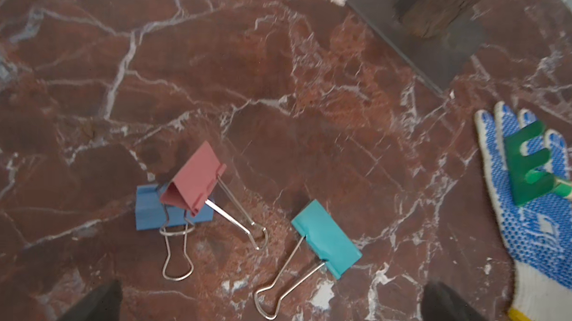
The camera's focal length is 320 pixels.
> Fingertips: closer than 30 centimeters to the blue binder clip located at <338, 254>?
Yep
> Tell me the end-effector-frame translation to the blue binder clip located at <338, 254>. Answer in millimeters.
Right: 51 millimeters, down: 100 millimeters and forward: 104 millimeters
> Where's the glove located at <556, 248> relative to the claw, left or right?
Right
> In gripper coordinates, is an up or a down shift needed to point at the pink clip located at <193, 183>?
Down
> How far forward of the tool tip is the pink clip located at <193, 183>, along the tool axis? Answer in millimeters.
106 millimeters
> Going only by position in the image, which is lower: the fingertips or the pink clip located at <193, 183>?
The fingertips
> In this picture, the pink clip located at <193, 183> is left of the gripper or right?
Left
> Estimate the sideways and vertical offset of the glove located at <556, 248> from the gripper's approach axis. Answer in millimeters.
Right: 267 millimeters and down: 145 millimeters
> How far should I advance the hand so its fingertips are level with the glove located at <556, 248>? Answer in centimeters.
15.0 centimeters
